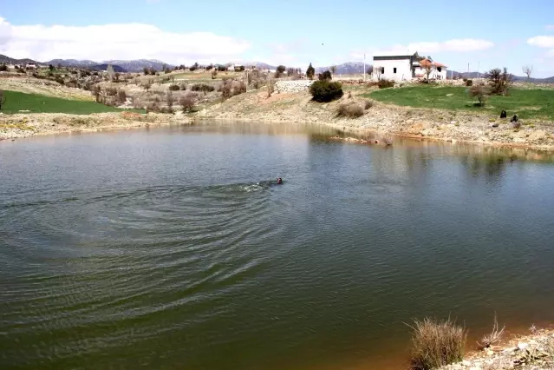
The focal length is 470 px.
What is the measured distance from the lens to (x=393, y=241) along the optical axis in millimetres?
20719

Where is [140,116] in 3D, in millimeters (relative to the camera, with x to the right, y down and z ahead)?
(-22398, -11199, 76750)

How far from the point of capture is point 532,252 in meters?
19.8

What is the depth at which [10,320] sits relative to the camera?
533 inches

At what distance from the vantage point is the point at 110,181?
2969 centimetres

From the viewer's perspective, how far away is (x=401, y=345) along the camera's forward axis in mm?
12906

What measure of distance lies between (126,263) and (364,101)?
6154cm

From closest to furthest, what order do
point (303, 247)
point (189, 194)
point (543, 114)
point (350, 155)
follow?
point (303, 247)
point (189, 194)
point (350, 155)
point (543, 114)

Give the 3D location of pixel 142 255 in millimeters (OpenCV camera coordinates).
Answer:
(-5145, 2706, 17859)

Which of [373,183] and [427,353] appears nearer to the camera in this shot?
[427,353]

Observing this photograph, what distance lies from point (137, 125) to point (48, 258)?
56.2m

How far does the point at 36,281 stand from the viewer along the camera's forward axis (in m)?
15.8

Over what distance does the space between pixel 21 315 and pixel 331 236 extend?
12.5m

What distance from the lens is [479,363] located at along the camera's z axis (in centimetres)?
1131

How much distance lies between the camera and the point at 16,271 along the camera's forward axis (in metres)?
16.5

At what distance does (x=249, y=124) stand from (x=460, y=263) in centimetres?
5990

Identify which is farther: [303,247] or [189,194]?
[189,194]

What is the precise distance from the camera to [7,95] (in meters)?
76.0

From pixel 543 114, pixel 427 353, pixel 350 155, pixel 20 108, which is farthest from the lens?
pixel 20 108

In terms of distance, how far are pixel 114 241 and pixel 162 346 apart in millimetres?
7934

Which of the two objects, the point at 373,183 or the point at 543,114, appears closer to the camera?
the point at 373,183

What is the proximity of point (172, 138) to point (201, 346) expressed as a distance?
44.4 metres

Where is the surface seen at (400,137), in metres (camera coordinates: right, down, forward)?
(15.14, -5.81, 57.38)
